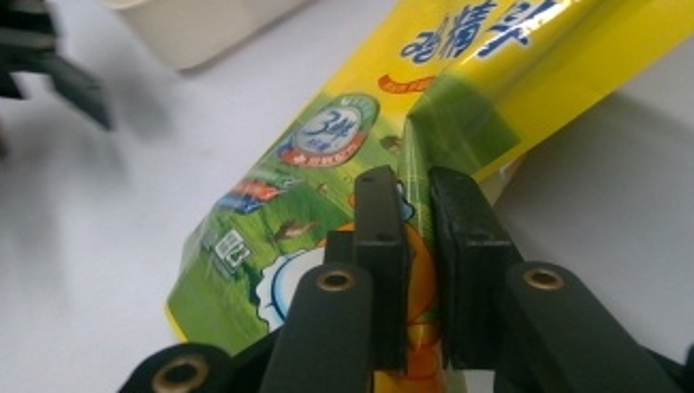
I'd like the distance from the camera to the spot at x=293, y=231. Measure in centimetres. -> Around 12.5 centimetres.
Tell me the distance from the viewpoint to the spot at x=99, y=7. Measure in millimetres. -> Around 385 millimetres.
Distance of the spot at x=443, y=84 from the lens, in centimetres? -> Around 10.1 centimetres.
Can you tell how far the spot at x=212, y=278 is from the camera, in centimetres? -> Around 13.9 centimetres.
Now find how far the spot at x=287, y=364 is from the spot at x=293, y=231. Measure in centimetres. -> Around 7.2 centimetres.
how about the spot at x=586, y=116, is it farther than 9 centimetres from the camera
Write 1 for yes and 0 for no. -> 1
